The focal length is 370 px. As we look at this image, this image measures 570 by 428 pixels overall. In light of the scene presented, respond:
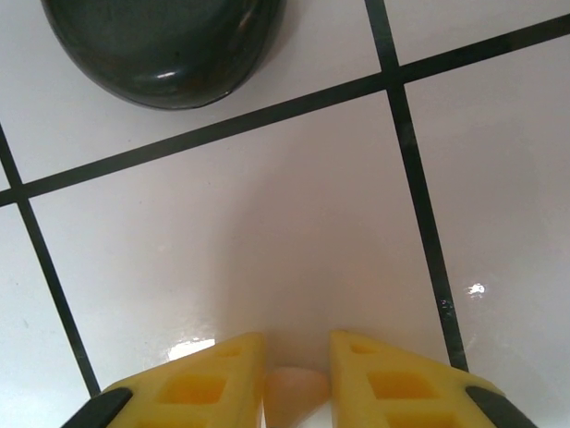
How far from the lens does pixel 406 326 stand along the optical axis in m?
0.090

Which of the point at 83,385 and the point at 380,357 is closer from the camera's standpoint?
the point at 380,357

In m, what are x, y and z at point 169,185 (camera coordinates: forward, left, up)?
(0.092, 0.029, 0.007)

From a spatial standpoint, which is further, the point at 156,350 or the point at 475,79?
the point at 156,350

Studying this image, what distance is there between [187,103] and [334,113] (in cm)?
3.2

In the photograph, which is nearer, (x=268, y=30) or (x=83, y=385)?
(x=268, y=30)

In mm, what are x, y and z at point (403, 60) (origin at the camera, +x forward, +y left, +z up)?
(80, -26, 34)

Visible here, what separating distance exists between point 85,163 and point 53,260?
0.029 metres

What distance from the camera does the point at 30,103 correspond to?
9.3 cm

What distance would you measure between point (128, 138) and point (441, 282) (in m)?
0.084

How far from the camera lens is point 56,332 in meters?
0.103

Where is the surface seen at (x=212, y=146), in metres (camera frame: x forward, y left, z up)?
(0.089, 0.018, 0.016)

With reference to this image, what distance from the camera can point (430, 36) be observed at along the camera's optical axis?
0.257 ft

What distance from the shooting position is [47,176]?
0.314 feet

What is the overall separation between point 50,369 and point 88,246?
4.1 centimetres

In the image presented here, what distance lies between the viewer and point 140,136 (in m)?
0.091

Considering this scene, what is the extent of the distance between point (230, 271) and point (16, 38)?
7.9 cm

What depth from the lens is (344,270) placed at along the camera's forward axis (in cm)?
8.9

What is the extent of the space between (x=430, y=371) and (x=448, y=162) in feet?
0.146

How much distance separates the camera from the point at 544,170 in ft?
0.261

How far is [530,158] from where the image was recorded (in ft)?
0.261
